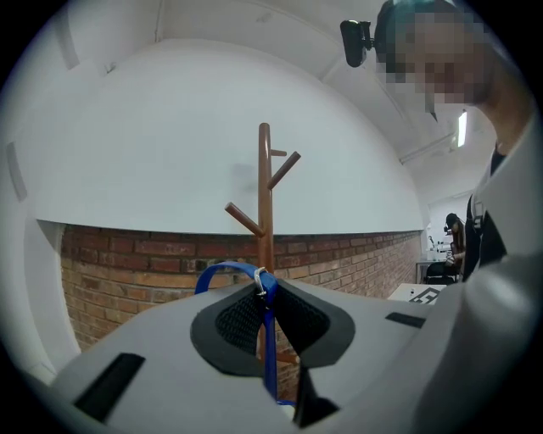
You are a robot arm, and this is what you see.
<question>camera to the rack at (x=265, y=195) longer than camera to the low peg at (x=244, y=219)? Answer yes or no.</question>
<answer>Yes</answer>
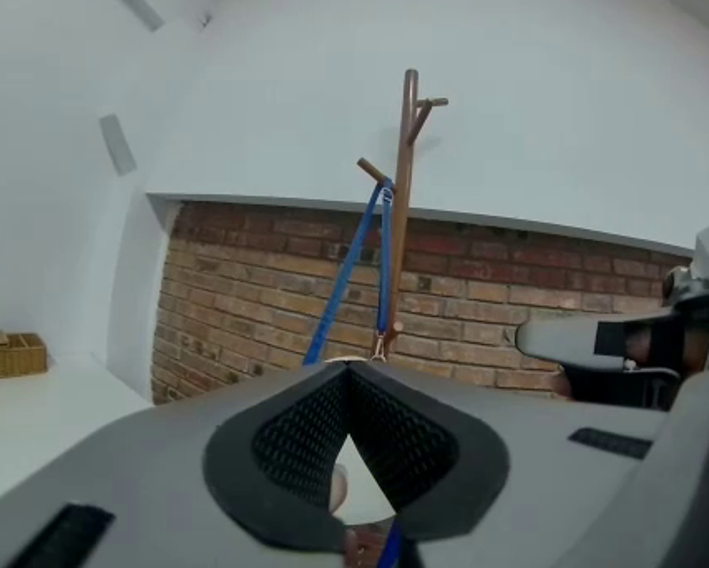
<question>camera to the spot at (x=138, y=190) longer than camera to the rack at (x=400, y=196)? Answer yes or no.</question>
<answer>Yes</answer>
